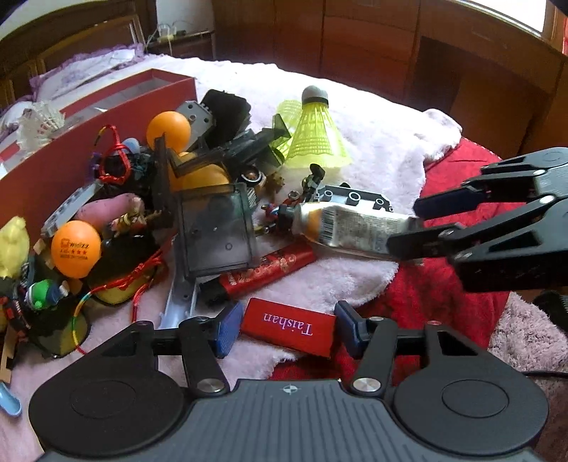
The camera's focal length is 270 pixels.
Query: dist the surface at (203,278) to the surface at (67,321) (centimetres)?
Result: 11 centimetres
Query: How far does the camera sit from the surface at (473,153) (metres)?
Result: 0.31 metres
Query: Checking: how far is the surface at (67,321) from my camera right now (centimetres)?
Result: 13 centimetres
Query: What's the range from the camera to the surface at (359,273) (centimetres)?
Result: 18 centimetres
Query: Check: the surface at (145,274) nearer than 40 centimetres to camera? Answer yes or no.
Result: Yes
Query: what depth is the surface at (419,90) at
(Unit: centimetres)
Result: 98 centimetres
